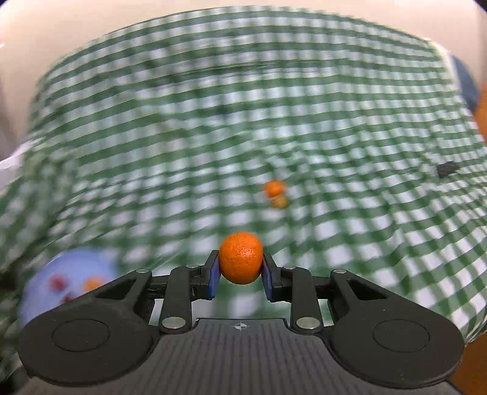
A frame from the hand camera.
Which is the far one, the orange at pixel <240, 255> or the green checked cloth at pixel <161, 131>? The green checked cloth
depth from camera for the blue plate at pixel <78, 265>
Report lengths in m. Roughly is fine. 0.31 m
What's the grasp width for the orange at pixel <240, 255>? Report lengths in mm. 26 mm
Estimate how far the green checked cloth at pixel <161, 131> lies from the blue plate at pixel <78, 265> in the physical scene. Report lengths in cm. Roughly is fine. 40 cm
